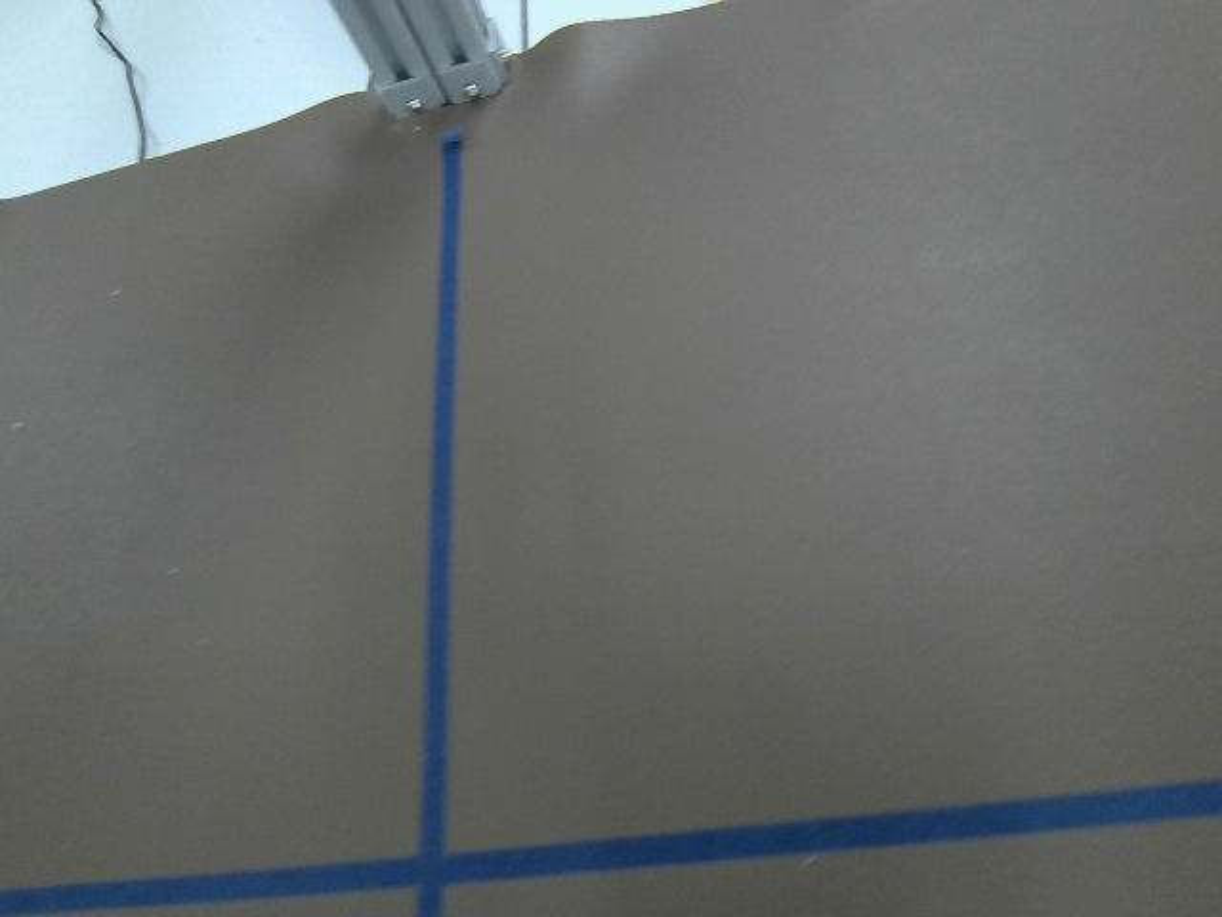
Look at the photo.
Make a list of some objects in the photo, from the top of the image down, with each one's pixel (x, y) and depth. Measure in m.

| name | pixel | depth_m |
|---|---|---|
| blue tape | [436, 730] | 0.342 |
| blue tape | [1188, 801] | 0.281 |

